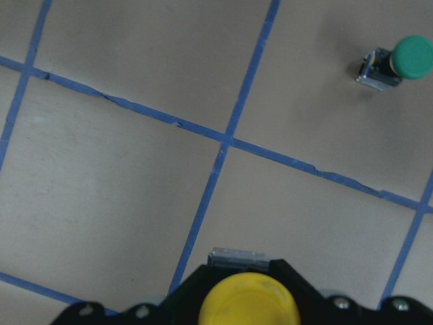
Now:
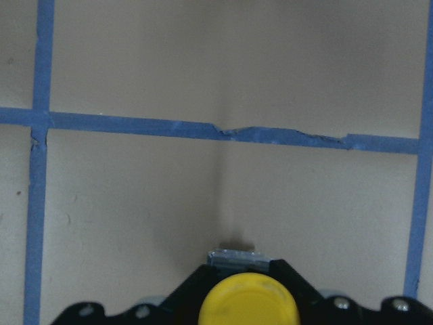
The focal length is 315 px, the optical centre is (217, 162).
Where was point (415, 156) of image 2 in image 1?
[414, 211]
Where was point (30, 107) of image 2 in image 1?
[224, 133]
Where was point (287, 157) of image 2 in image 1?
[347, 193]
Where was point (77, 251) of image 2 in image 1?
[225, 212]
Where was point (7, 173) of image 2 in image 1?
[202, 163]
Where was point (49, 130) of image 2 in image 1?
[230, 147]
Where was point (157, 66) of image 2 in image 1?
[294, 129]
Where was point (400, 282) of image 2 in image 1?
[388, 274]
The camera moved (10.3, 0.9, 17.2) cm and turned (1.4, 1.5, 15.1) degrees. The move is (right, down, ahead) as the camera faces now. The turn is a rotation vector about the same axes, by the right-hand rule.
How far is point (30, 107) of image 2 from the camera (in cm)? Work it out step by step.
Match in image 1: (224, 133)
Lens distortion: small
Corrected for the turn = (224, 133) rotated by (-1.4, -1.5, -15.1) degrees = (209, 141)
Shift in x = 209 - 30 = 179 px
Pixels from centre = 209 - 217 = -8 px
Depth = (focal length × move right - pixels from centre × move ahead) / shift = (315 × 10.3 - (-8) × 17.2) / 179 = (3244.5 - (-137.6)) / 179 = 3382.1 / 179 = 18.9 cm
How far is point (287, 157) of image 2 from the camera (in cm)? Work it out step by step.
Match in image 1: (347, 193)
Lens distortion: small
Corrected for the turn = (347, 193) rotated by (-1.4, -1.5, -15.1) degrees = (342, 167)
Shift in x = 342 - 287 = 55 px
Pixels from centre = 342 - 217 = 125 px
Depth = (focal length × move right - pixels from centre × move ahead) / shift = (315 × 10.3 - 125 × 17.2) / 55 = (3244.5 - 2150) / 55 = 1094.5 / 55 = 19.9 cm
